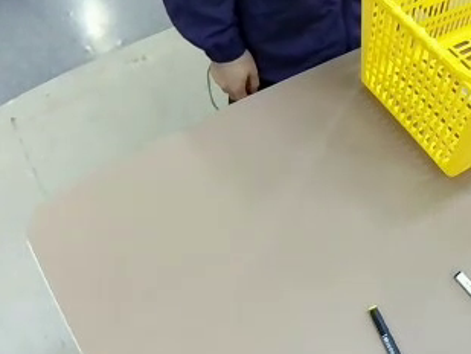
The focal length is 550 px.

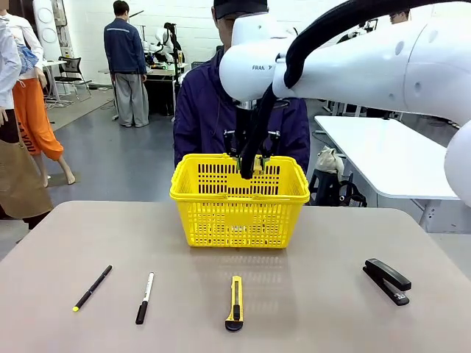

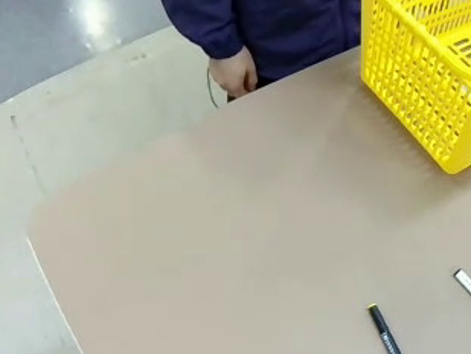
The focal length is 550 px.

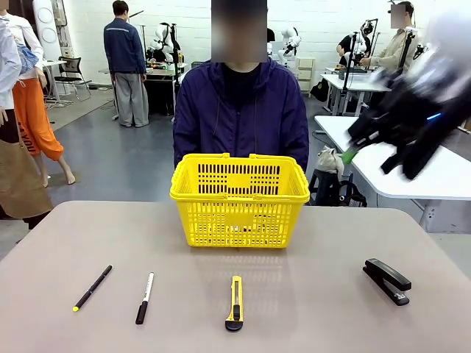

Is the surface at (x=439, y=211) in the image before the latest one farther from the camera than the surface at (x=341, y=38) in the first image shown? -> nope
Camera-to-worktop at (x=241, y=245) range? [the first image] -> 60.9 cm
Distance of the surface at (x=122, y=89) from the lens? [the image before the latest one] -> 189.2 cm
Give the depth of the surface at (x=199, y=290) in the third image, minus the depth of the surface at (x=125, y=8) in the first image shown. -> -155.3 cm
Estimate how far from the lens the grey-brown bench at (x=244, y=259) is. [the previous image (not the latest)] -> 59.8 cm
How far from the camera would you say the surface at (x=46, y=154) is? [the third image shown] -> 174.7 cm
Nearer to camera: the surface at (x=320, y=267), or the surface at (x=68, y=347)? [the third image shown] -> the surface at (x=320, y=267)
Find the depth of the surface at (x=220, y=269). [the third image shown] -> 59.3 cm
